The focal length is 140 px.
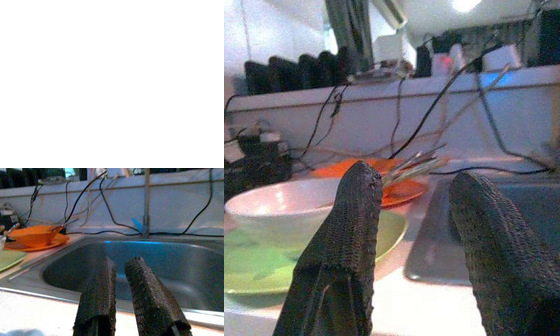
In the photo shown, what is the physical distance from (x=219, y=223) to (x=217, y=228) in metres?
0.017

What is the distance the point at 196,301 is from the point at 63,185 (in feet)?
2.195

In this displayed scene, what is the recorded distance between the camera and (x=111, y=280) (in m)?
0.073

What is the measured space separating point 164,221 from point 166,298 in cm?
54.5

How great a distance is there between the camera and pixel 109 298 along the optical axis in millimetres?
62

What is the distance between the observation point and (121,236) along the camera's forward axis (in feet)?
1.888

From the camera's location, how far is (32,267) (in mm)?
337

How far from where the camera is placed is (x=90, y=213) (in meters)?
0.627

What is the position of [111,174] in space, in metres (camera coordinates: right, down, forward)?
(0.004, -0.290, 0.528)

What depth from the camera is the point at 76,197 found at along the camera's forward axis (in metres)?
0.613

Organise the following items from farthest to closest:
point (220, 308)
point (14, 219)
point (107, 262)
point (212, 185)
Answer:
1. point (14, 219)
2. point (212, 185)
3. point (220, 308)
4. point (107, 262)

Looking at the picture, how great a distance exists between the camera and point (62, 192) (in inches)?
24.64

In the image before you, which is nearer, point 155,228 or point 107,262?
point 107,262

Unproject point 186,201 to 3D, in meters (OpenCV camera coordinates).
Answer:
(0.277, -0.183, 0.505)

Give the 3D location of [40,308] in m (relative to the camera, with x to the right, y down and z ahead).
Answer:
(-0.098, 0.078, 0.194)

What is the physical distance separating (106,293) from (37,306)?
0.583ft

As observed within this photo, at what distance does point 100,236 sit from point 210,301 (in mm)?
436

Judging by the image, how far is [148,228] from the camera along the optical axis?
53.4 centimetres

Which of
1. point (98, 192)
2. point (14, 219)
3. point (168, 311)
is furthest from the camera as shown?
point (14, 219)

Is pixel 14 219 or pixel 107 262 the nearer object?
pixel 107 262

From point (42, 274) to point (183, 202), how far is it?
51.9cm

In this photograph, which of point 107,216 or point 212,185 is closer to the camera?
point 212,185

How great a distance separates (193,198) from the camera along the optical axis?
1.623 ft
